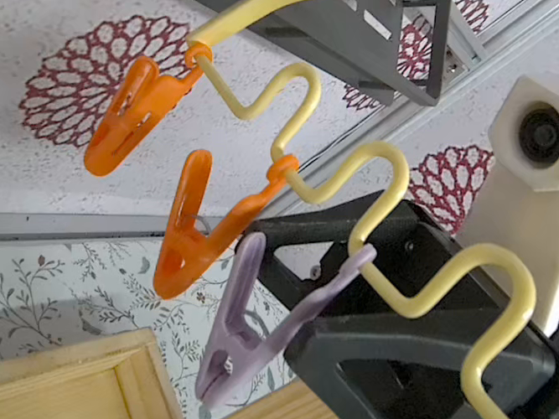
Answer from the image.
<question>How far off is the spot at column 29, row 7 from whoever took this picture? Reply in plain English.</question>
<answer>The spot at column 29, row 7 sits 354 millimeters from the camera.</answer>
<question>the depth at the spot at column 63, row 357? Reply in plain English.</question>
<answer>In this image, the depth of the spot at column 63, row 357 is roughly 440 millimeters.</answer>
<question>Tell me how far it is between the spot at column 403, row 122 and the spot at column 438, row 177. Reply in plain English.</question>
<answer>The distance from the spot at column 403, row 122 to the spot at column 438, row 177 is 88 millimeters.</answer>
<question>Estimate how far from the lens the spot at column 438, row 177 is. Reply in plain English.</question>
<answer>The camera sees the spot at column 438, row 177 at a depth of 818 millimeters.</answer>
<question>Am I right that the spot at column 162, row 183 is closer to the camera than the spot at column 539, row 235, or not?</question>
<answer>No</answer>
